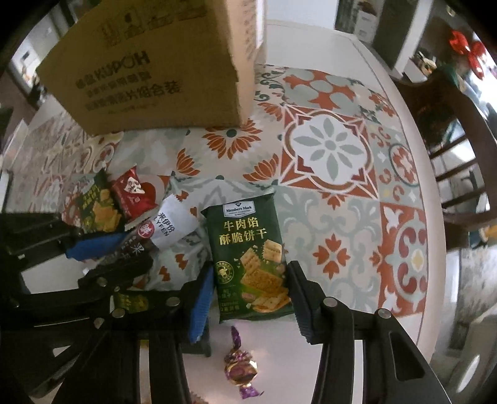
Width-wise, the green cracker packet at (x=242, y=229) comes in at 4.2cm.
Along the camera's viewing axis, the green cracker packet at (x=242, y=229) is 11.9cm out.
